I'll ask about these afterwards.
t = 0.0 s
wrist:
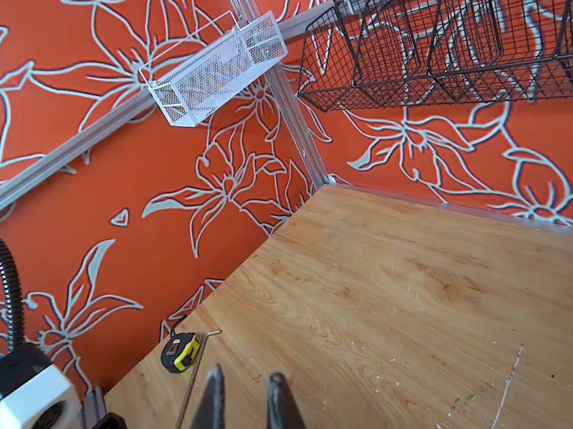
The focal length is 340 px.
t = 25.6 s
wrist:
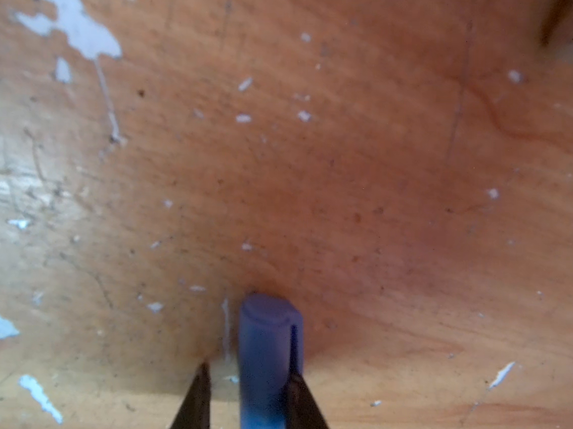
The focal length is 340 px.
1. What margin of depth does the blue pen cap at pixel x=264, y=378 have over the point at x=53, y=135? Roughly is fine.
3 cm more distance.
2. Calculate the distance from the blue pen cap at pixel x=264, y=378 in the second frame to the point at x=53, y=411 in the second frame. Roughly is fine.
Just about 6 cm.
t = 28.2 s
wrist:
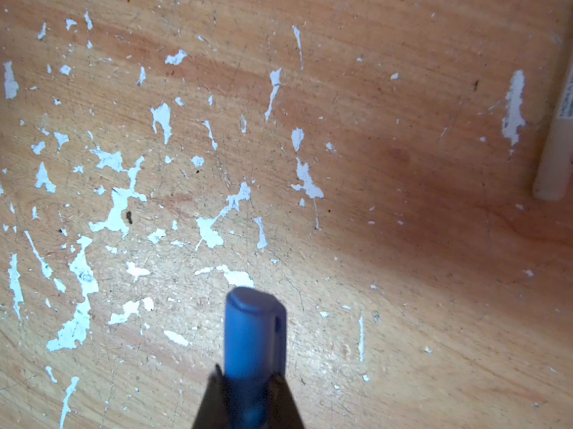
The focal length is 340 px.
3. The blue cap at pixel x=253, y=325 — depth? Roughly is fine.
I'd estimate 8 cm.
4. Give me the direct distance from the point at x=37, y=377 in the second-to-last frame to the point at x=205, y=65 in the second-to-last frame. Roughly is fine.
Roughly 8 cm in a straight line.
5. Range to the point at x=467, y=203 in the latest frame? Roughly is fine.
Its depth is about 16 cm.
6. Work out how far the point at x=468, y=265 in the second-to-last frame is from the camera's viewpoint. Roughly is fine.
About 10 cm.
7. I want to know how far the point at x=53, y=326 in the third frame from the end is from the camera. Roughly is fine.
It's 65 cm away.
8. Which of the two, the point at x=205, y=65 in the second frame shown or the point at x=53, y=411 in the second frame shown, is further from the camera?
The more distant is the point at x=53, y=411 in the second frame shown.
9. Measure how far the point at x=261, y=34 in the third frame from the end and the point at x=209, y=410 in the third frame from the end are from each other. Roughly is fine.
I'd say 67 cm.
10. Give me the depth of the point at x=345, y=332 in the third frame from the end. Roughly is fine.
The camera is 57 cm from the point at x=345, y=332 in the third frame from the end.
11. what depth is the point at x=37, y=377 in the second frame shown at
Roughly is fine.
Around 8 cm.
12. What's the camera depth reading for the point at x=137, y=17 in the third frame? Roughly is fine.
Roughly 16 cm from the viewpoint.
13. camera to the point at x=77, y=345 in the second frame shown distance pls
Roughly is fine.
I'd say 8 cm.
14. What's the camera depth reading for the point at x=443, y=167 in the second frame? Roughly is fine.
Roughly 9 cm.
